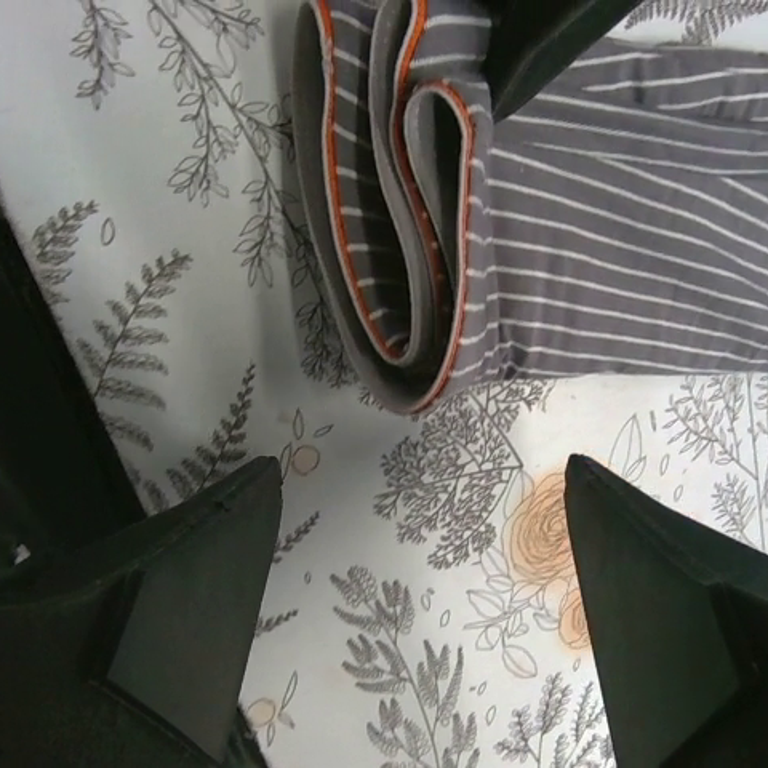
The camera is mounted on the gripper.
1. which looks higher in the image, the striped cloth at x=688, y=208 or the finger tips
In the image, the striped cloth at x=688, y=208 appears higher than the finger tips.
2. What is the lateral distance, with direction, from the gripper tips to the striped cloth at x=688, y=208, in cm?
Approximately 7.5 centimeters to the right.
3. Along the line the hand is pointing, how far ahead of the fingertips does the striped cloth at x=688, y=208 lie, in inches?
2.9 inches forward.
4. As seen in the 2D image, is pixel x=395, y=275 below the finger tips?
No.
